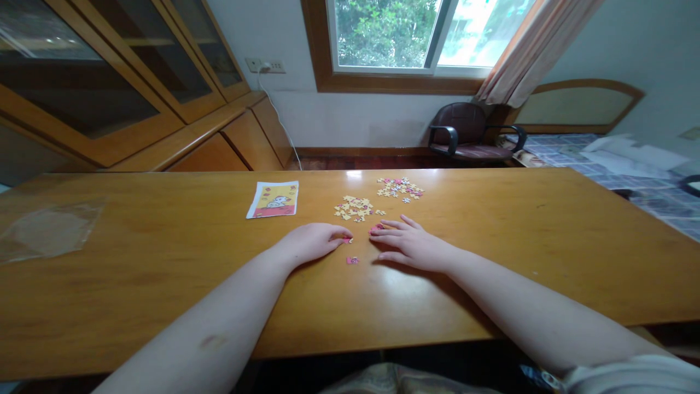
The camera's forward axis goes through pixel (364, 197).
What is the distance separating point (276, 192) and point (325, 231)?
250mm

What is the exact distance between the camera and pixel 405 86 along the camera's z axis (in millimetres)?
1327

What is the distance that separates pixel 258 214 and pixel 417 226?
0.36 m

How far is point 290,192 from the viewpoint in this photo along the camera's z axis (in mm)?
463

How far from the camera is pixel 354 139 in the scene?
1811 mm

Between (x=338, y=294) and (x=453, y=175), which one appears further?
(x=453, y=175)

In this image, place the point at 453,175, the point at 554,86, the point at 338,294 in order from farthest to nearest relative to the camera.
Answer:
the point at 554,86 → the point at 453,175 → the point at 338,294

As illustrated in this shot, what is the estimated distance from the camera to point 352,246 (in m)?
0.35

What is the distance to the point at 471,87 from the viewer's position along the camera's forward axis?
4.480 feet

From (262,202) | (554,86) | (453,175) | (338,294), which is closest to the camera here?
(338,294)

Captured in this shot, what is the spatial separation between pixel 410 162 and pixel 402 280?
1.74 m

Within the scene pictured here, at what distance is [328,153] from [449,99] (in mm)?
1265

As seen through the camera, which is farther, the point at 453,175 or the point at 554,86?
the point at 554,86

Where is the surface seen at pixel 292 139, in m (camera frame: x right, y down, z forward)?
(-0.689, -0.735, 1.645)

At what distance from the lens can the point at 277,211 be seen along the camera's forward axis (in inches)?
16.14

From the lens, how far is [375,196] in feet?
1.50

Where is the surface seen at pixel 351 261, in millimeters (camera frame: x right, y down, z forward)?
(-23, 163, 322)

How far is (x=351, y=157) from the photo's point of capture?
6.063 ft

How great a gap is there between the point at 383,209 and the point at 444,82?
1.61 meters

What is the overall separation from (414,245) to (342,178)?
331 mm

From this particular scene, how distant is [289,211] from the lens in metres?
0.41

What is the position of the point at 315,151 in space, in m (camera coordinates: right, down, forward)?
(-0.510, -0.644, 1.814)
